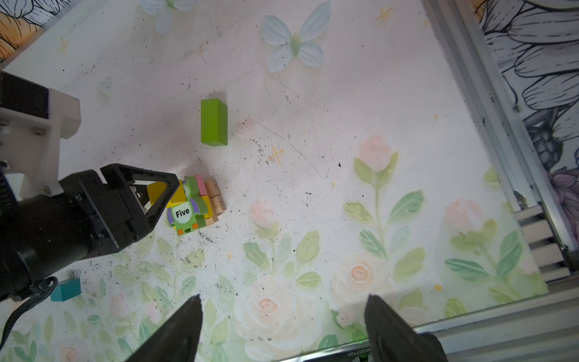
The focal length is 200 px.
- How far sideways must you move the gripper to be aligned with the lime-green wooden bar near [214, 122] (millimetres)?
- Roughly 100 mm left.
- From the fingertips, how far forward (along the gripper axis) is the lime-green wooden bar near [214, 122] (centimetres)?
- About 25.3 cm along the axis.
